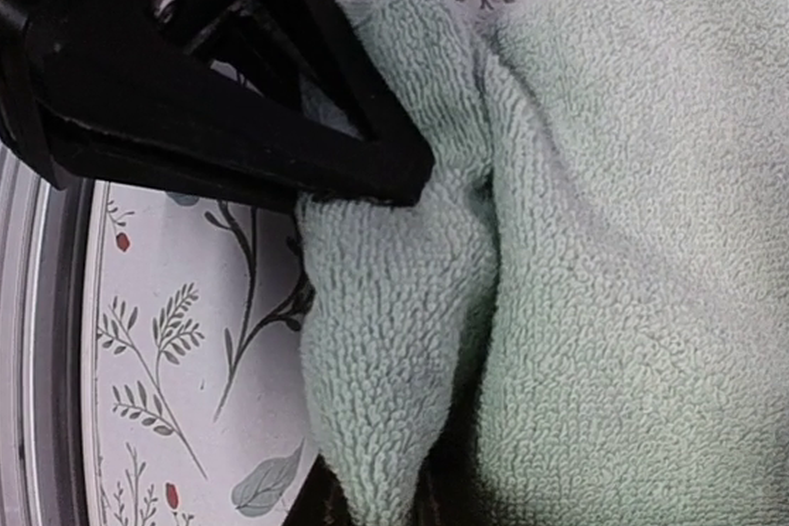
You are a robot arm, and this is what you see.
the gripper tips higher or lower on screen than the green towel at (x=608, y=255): lower
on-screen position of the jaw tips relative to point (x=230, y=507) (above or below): above
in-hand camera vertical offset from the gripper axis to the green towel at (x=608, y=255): 4.3 cm up
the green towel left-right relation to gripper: right
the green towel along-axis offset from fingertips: 0.8 cm
